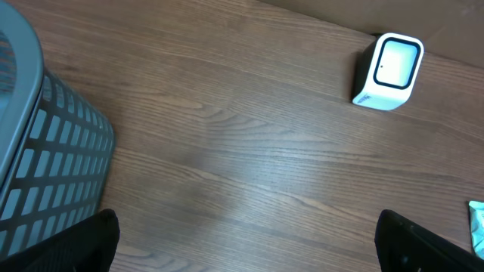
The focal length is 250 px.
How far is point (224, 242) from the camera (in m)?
0.44
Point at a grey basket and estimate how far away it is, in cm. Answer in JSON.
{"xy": [57, 140], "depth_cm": 25.4}
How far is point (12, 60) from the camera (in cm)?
31.8
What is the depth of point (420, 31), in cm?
48.8
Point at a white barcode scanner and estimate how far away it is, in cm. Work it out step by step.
Position in the image: (390, 59)
Opposite edges: (377, 109), (396, 34)
Size in pixels = √((396 − 377)² + (109 − 34)²) = 77 px
Physical size ≈ 13.8 cm
Depth = focal length × physical size / size in pixels = 250 × 13.8 / 77 = 44.8 cm
